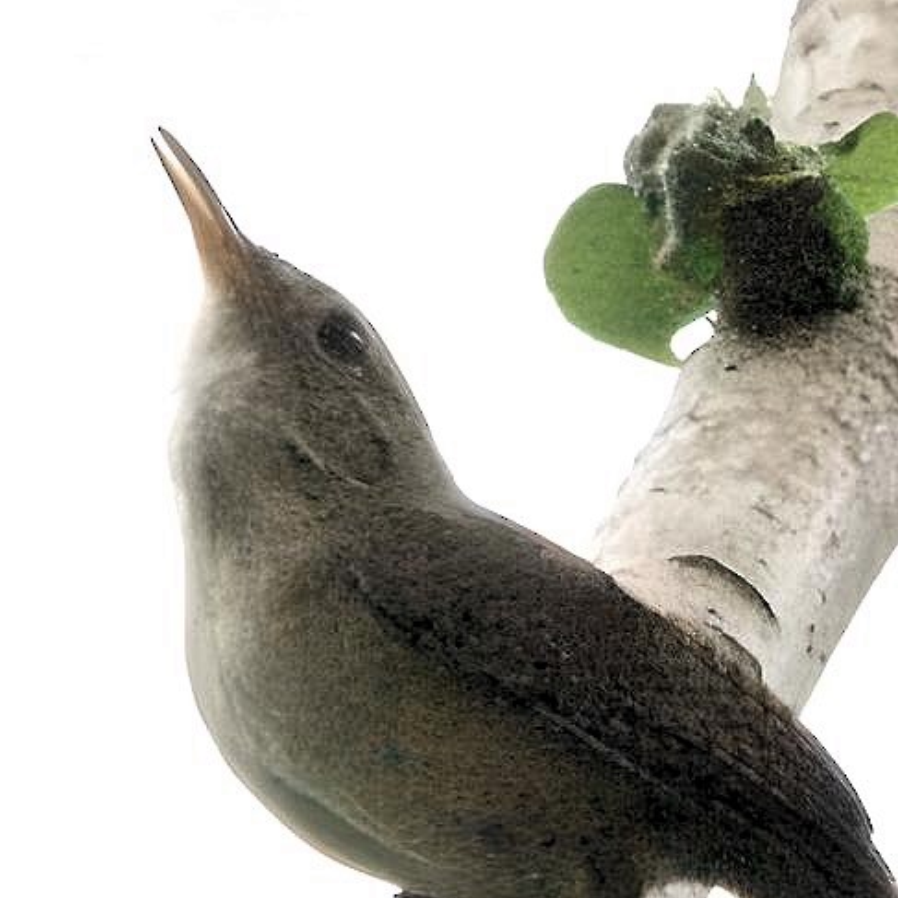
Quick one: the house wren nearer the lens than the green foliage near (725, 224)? yep
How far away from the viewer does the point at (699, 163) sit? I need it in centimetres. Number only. 31.8
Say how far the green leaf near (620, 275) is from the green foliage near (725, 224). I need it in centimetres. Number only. 2.1
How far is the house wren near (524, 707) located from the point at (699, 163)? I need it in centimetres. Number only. 7.0
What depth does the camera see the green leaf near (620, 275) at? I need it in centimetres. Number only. 33.5
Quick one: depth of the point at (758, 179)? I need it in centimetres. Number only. 31.4
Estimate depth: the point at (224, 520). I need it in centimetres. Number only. 28.7
